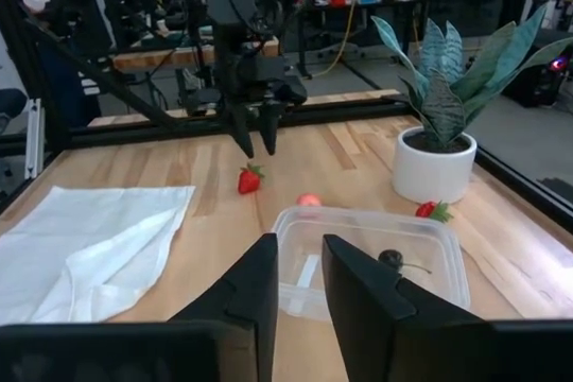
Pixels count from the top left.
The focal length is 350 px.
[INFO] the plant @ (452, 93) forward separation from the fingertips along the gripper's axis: 29.6 centimetres
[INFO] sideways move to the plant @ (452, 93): right by 18.4 centimetres
